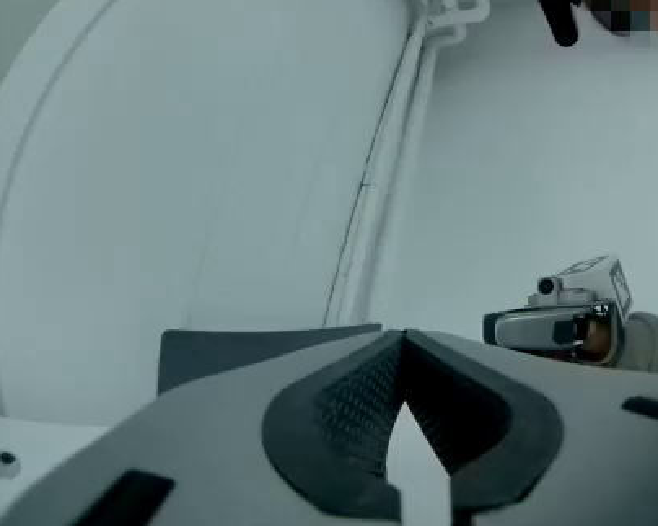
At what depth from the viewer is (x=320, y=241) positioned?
37.20 inches

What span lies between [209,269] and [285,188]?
13.39 inches

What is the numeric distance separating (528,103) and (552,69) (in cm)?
33.6

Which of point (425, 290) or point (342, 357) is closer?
point (342, 357)

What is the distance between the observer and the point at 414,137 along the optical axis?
1140 mm

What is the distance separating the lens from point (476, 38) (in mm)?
1036

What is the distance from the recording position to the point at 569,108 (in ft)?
2.277

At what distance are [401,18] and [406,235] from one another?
55.60 inches

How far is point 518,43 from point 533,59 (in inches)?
7.96

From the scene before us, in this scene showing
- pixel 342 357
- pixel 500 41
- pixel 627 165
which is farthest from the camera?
pixel 500 41

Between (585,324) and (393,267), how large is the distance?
3.260 feet

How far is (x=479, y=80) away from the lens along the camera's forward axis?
101.1cm

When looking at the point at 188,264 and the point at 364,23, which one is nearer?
the point at 188,264

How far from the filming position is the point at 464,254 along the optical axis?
0.986 m

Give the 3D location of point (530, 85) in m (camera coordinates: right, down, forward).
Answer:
(1.069, -0.973, 0.823)

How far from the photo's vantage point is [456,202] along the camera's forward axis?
1.036 meters

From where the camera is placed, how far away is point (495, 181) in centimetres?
93.1

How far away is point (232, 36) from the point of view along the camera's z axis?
0.535 meters

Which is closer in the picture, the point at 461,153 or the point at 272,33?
the point at 272,33

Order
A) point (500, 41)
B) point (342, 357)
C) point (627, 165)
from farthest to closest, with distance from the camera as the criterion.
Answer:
point (500, 41), point (627, 165), point (342, 357)

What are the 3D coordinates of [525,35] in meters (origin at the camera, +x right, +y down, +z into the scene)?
(1.194, -1.481, 0.818)

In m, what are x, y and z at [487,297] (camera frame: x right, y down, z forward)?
(0.659, 0.172, 0.910)

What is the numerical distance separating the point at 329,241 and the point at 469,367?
915 millimetres
